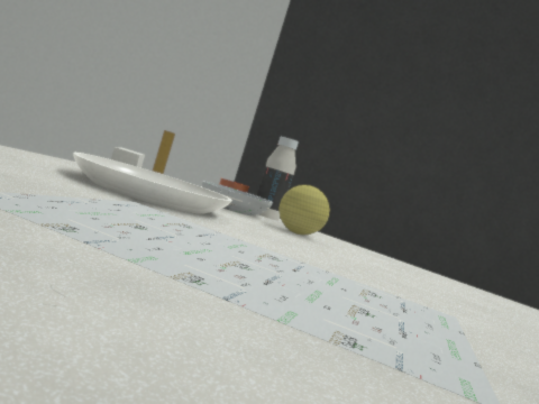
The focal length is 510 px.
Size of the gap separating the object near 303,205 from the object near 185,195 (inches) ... 3.4 in
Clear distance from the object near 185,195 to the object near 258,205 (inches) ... 2.0 in
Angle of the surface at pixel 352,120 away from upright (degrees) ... 0 deg
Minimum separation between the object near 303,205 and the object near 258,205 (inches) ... 1.2 in
